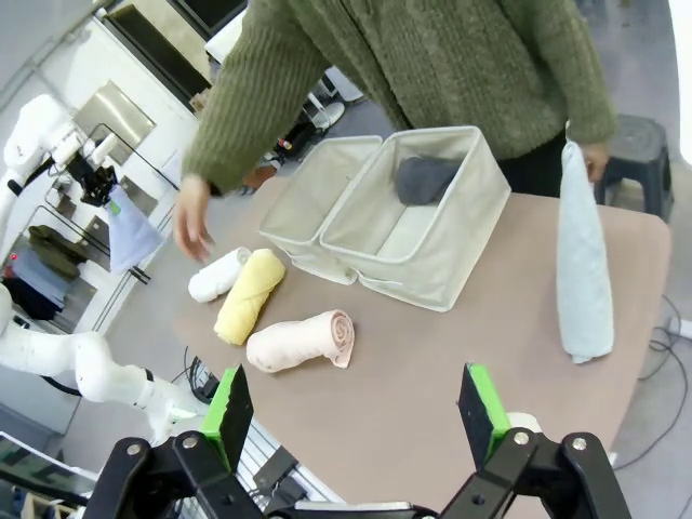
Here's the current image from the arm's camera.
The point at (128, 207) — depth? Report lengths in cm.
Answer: ~82.2 cm
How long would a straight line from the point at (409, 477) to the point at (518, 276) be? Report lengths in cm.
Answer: ~34.4 cm
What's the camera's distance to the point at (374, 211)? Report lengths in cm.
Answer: ~75.3 cm
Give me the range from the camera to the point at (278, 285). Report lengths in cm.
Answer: ~91.8 cm
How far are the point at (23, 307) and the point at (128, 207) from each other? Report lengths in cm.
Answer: ~389.1 cm
